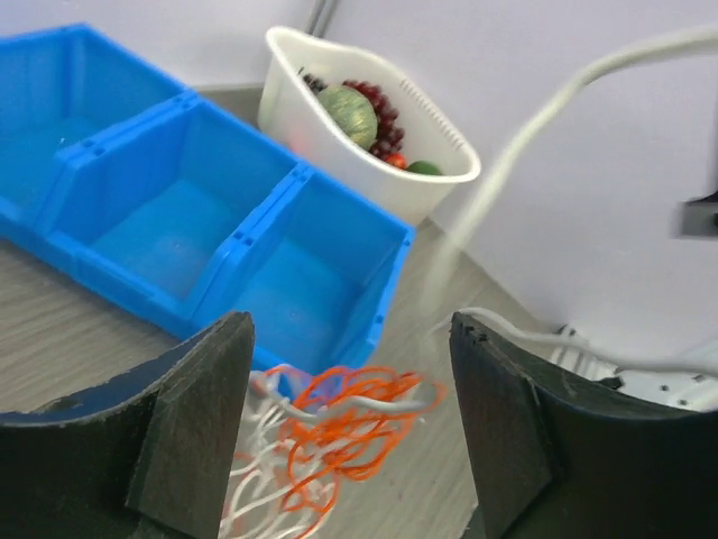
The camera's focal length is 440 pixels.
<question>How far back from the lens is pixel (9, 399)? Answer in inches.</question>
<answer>approx. 12.9 in</answer>
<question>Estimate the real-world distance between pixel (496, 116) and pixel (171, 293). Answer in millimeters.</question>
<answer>approx. 581 mm</answer>
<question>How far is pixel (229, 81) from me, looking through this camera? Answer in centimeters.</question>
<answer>approx. 80.6 cm</answer>
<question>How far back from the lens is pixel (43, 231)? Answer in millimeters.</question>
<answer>approx. 369 mm</answer>
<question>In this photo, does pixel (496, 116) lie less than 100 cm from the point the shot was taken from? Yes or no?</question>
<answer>yes</answer>
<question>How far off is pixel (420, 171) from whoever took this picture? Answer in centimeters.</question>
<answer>approx. 70.6 cm</answer>
